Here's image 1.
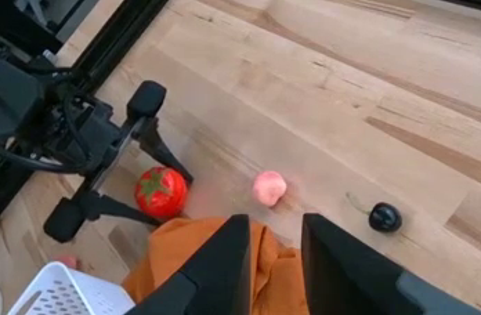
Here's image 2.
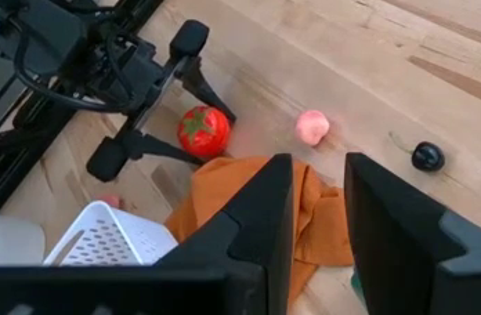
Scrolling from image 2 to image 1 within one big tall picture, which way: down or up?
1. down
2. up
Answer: 2
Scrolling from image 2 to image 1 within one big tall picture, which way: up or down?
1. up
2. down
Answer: 1
